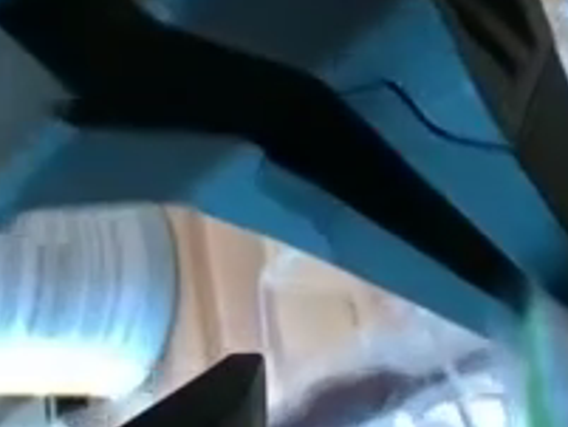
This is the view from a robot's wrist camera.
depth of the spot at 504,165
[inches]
Around 4.0 inches.

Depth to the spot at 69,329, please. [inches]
Around 16.8 inches.

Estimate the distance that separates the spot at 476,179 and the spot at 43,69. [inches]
Around 1.9 inches.

